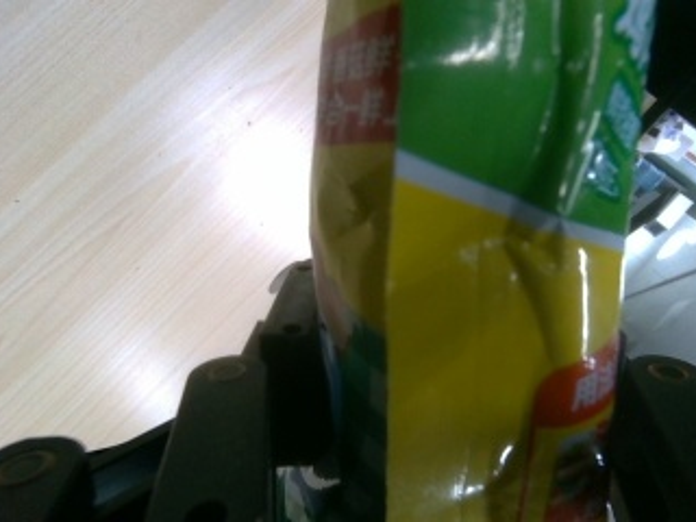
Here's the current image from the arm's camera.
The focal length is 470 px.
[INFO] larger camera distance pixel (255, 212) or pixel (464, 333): pixel (255, 212)
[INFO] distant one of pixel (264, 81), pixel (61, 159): pixel (264, 81)
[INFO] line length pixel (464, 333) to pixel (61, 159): 0.173 m
